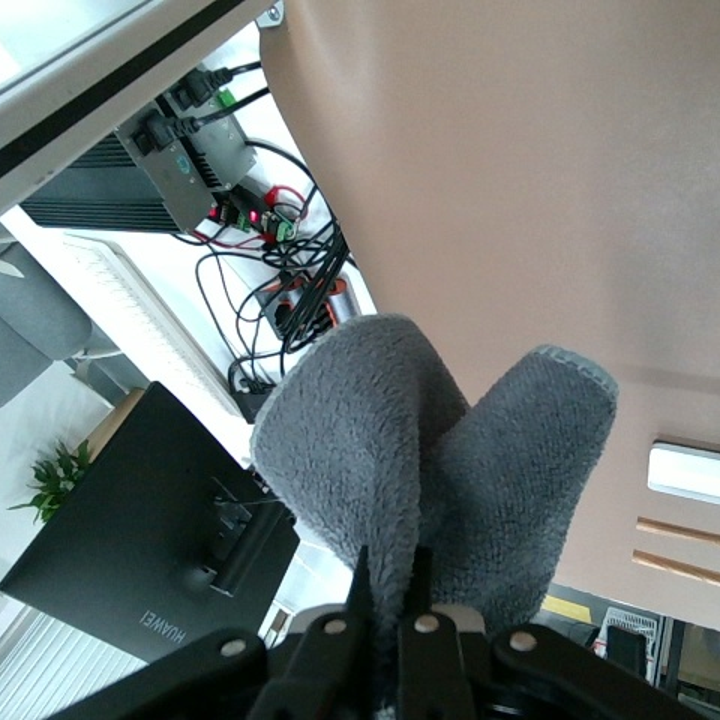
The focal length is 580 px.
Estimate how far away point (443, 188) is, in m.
0.492
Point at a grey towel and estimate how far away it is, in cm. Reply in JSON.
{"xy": [369, 443], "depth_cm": 15.9}
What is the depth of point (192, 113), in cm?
50.0
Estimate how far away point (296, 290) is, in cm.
66.3
